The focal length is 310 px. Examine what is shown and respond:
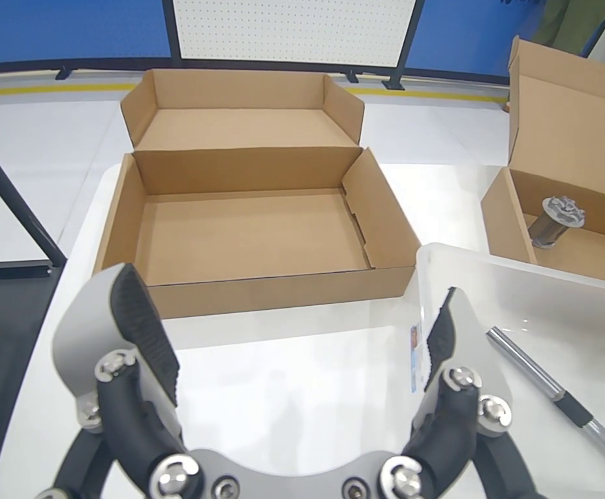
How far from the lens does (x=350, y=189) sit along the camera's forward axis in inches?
19.10

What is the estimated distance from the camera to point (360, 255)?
0.430 metres

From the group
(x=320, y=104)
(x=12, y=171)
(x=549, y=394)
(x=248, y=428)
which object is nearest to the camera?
(x=248, y=428)

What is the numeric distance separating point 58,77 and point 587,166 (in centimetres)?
245.4

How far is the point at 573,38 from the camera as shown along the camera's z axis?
5.773 feet

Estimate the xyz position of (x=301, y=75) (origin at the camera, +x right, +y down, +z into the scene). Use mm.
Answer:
(-2, -325, 606)

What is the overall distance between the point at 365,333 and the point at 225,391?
0.163m

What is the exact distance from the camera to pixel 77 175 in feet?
4.113

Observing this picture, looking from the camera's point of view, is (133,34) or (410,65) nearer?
(133,34)

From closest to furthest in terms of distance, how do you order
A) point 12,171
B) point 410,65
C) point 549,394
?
point 549,394, point 12,171, point 410,65

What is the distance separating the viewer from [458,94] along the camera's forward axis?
7.305 ft

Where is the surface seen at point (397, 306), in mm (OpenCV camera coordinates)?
(113, 69, 379)

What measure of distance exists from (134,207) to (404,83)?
2280 millimetres

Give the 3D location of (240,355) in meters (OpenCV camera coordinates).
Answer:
(-0.064, 0.110, 0.316)

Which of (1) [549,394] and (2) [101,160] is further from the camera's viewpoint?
(2) [101,160]

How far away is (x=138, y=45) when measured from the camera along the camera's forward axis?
69.48 inches

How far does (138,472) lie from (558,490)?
14.74 inches

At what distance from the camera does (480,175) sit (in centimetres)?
58.6

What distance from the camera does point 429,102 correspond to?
208.7 centimetres

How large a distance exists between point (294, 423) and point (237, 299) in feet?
0.438

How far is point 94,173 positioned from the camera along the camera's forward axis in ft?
4.188

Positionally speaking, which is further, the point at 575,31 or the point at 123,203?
the point at 575,31

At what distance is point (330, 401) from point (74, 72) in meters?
2.427
